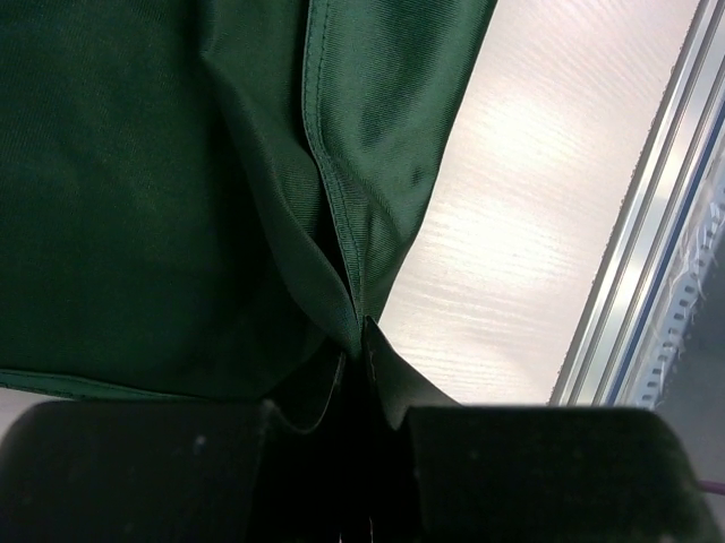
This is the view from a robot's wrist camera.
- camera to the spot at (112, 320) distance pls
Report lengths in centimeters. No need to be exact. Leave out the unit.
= 14
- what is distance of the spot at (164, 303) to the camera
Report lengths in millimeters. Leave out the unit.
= 147
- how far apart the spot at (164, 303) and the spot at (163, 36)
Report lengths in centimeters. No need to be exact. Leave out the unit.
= 8
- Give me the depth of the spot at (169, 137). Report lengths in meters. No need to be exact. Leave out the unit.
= 0.14
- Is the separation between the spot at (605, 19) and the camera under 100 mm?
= nope
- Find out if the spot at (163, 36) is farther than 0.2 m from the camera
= nope
